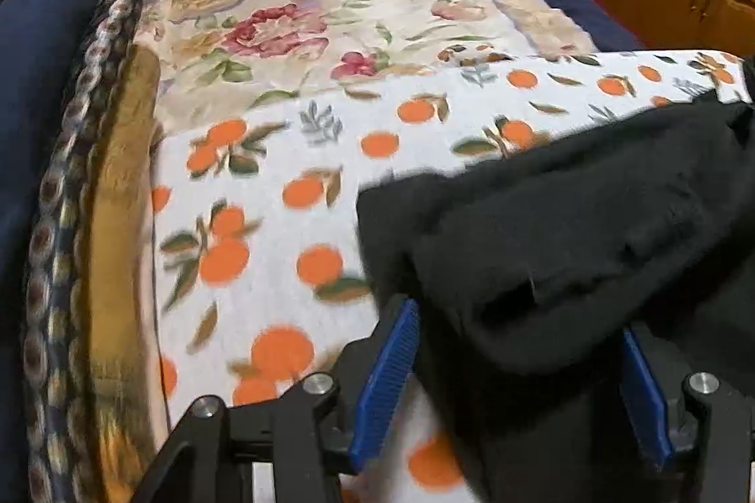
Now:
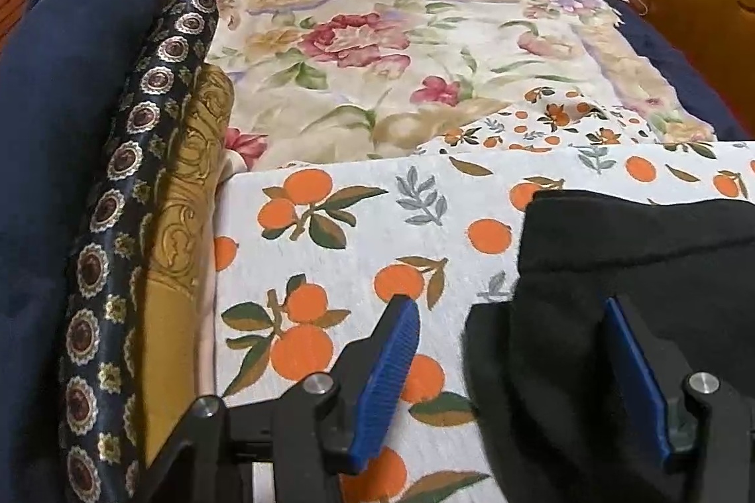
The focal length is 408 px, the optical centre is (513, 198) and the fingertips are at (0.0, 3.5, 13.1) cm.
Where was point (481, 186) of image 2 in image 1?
[372, 107]
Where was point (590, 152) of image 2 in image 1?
[473, 70]
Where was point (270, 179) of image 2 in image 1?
[195, 134]
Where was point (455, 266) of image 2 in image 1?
[349, 171]
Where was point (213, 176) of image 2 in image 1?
[146, 130]
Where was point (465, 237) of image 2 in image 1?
[358, 148]
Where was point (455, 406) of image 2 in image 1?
[354, 283]
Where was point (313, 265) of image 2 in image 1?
[232, 191]
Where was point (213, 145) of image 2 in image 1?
[145, 105]
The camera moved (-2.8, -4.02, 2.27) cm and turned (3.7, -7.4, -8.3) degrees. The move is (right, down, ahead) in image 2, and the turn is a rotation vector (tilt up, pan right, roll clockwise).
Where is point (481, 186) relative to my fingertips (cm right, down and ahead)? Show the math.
Same point in image 1: (372, 107)
Lens distortion: too large to triangulate
Depth by eye ≈ 20.9 cm
Right of the camera = (x - centre x) × depth / focal length = (481 - 513) × 20.9 / 408 = -1.6 cm
Down from the camera = (y - centre y) × depth / focal length = (186 - 198) × 20.9 / 408 = -0.6 cm
From the fingertips = (right, down, depth) - fingertips = (-1.6, -0.6, 20.9) - (0.0, 3.5, 13.1) = (-1.6, -4.1, 7.8) cm
Is that point where the fingertips would close? no
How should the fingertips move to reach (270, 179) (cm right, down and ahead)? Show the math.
Same point in image 1: (195, 134)
Lens distortion: too large to triangulate
Depth by eye ≈ 18.7 cm
Right of the camera ≈ -12.8 cm
Down from the camera ≈ -1.0 cm
From the fingertips = (right, down, depth) - fingertips = (-12.8, -1.0, 18.7) - (0.0, 3.5, 13.1) = (-12.8, -4.5, 5.6) cm
Is that point where the fingertips would close? no
